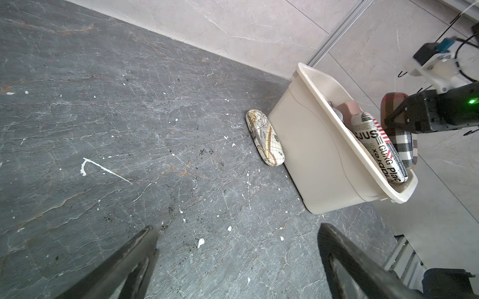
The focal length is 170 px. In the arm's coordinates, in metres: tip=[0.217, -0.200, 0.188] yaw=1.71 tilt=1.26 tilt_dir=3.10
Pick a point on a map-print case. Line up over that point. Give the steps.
Map-print case: at (265, 140)
Spot straight below the gripper: (168, 276)
Offset right in the image: about 0.149 m
Offset up in the image: about 0.252 m
Image right, in the arm's axes = (cos(yaw), sin(yaw)) = (cos(1.71), sin(1.71)) = (-0.139, 0.990)
Image up, in the arm's axes = (-sin(yaw), cos(yaw)) = (-0.990, -0.139)
Move = offset right * image right + offset up * image up = 0.149 * (-0.139, 0.990) + 0.252 * (-0.990, -0.139) = (-0.270, 0.112) m
New position = tip + move = (0.217, -0.200) + (-0.270, 0.112) = (-0.053, -0.088) m
Distance to move = sqrt((-0.270)^2 + 0.112^2) = 0.292 m
Lined up already (within 0.02 m)? 0.292 >= 0.02, so no
